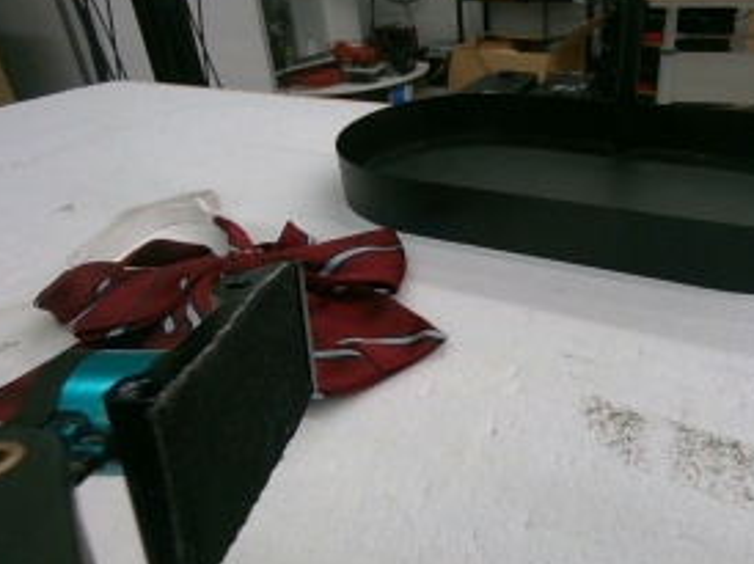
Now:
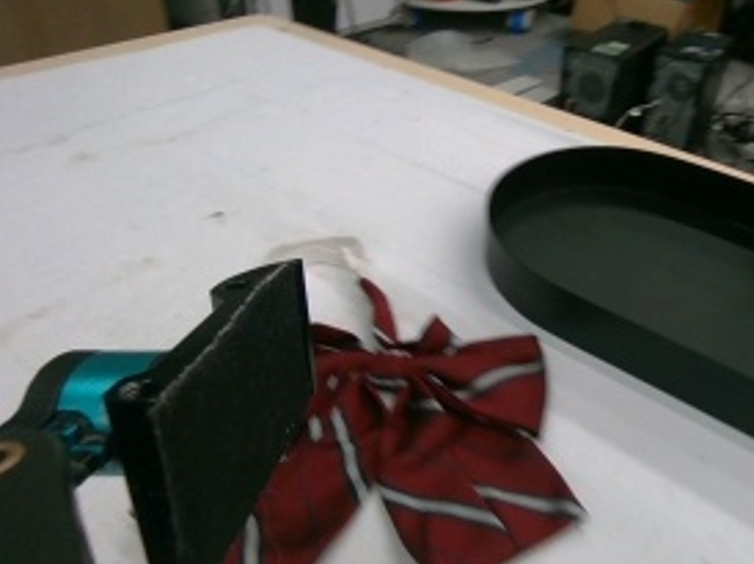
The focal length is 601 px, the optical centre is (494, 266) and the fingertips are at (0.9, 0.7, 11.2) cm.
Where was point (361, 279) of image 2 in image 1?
[216, 217]
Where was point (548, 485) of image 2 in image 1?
[410, 325]
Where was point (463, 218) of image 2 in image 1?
[322, 174]
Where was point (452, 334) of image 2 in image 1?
[307, 235]
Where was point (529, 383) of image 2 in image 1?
[387, 257]
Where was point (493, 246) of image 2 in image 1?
[344, 169]
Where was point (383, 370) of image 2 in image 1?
[236, 265]
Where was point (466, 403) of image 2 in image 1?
[324, 276]
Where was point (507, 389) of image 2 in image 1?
[365, 260]
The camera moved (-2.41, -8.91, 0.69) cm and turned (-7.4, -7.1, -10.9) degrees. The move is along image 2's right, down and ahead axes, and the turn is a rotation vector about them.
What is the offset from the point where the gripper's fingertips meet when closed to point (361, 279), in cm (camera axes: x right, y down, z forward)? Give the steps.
Same point in image 1: (216, 217)
Lens distortion: small
With the camera's turn undone = (216, 217) rotated by (7.4, 7.1, 10.9) degrees = (317, 98)
Parallax in y = 98 - 279 = -181 px
Pixels from centre = 98 - 266 = -168 px
Depth = (focal length * move down - pixels from centre * move ahead) / parallax = (601 * (-8.91) - (-168) * 0.69) / (-181) = (-5354.91 - (-115.92)) / (-181) = -5238.99 / (-181) = 28.9 cm
Right of the camera = (x - centre x) * depth / focal length = (361 - 494) * 28.9 / 601 = -6.4 cm
Down from the camera = (y - centre y) * depth / focal length = (279 - 266) * 28.9 / 601 = 0.6 cm
From the fingertips = (right, down, depth) - fingertips = (-6.4, 0.6, 28.9) - (0.9, 0.7, 11.2) = (-7.3, -0.1, 17.7) cm
Would the fingertips close on that exact spot? no
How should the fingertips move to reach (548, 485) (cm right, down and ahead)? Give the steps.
Same point in image 1: (410, 325)
Lens distortion: small
With the camera's turn undone = (410, 325) rotated by (7.4, 7.1, 10.9) degrees = (483, 238)
Parallax in y = 238 - 485 = -247 px
Pixels from centre = 238 - 266 = -28 px
Depth = (focal length * move down - pixels from centre * move ahead) / parallax = (601 * (-8.91) - (-28) * 0.69) / (-247) = (-5354.91 - (-19.32)) / (-247) = -5335.59 / (-247) = 21.6 cm
Right of the camera = (x - centre x) * depth / focal length = (548 - 494) * 21.6 / 601 = 1.9 cm
Down from the camera = (y - centre y) * depth / focal length = (485 - 266) * 21.6 / 601 = 7.9 cm
From the fingertips = (right, down, depth) - fingertips = (1.9, 7.9, 21.6) - (0.9, 0.7, 11.2) = (1.0, 7.2, 10.4) cm
Would the fingertips close on that exact spot? no
